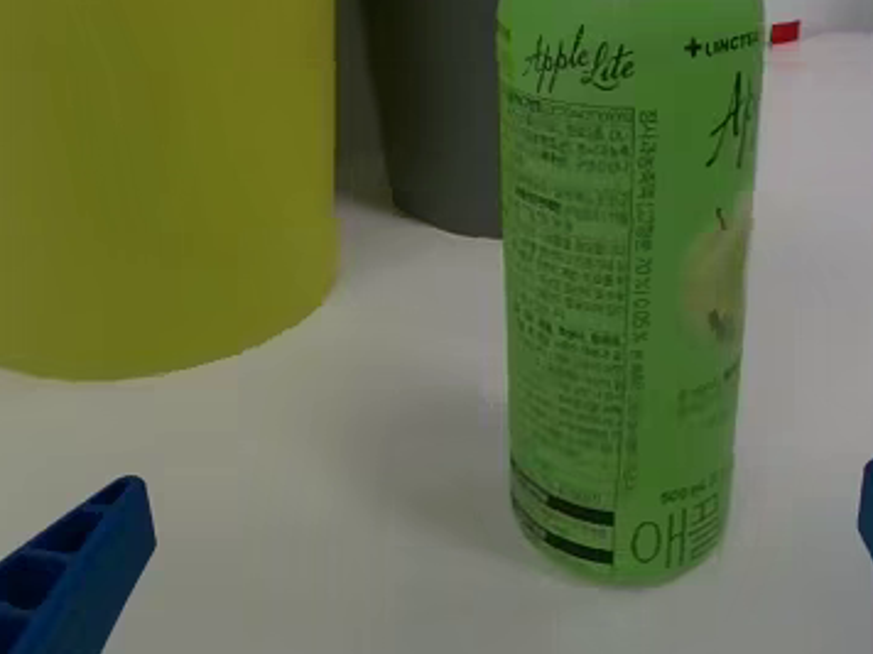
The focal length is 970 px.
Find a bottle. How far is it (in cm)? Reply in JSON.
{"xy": [629, 57], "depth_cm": 20.3}
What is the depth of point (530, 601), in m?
0.255
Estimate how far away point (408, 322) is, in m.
0.404
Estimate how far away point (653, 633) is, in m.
0.245
